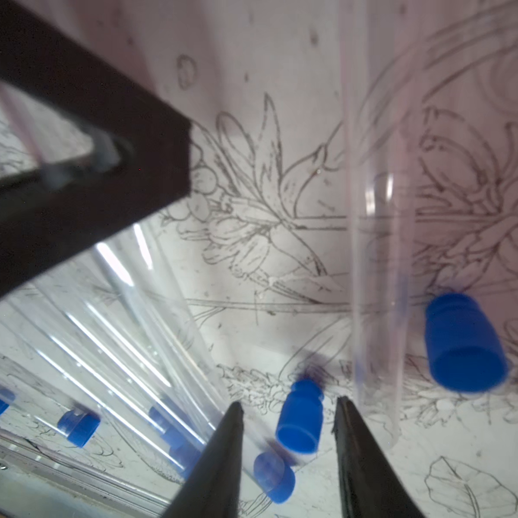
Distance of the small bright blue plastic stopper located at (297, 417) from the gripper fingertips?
0.2 cm
